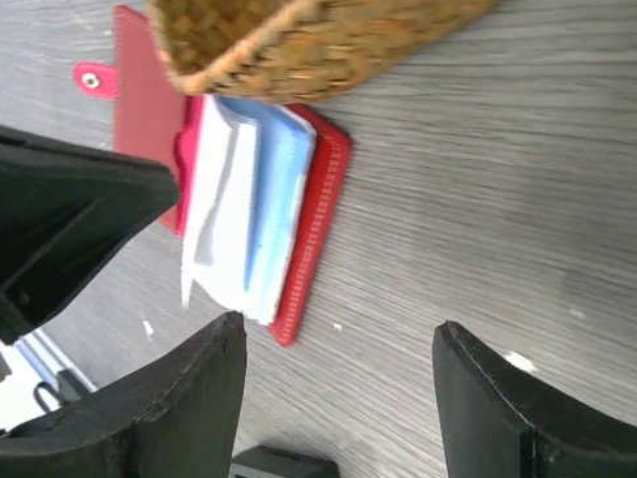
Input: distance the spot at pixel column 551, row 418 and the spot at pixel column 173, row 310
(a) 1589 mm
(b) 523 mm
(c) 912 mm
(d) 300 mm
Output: d
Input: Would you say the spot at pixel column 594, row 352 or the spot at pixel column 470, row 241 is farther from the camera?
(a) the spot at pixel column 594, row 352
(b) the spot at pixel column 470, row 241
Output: b
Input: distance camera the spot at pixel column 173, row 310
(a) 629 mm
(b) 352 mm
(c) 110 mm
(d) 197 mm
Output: b
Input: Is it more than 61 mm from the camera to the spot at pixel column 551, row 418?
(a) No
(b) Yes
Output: b
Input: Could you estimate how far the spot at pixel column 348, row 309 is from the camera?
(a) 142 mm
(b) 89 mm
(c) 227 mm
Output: c
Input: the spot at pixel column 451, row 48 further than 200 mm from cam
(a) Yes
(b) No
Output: b
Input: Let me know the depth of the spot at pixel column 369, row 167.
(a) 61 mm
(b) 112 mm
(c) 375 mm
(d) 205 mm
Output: d
